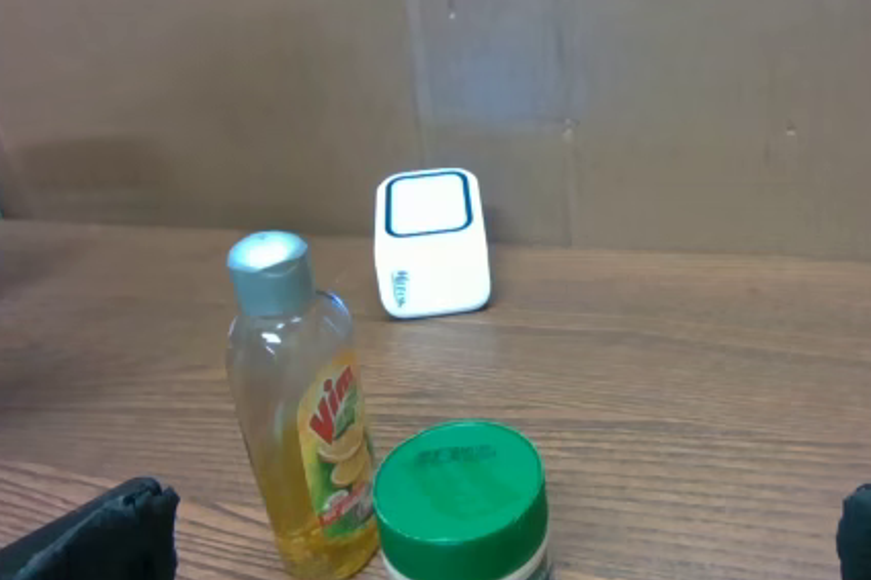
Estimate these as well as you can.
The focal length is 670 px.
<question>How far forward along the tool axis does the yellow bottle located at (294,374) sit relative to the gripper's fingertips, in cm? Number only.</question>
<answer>15.4</answer>
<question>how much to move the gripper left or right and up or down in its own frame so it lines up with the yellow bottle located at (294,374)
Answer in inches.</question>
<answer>3.7 left / 3.1 down</answer>
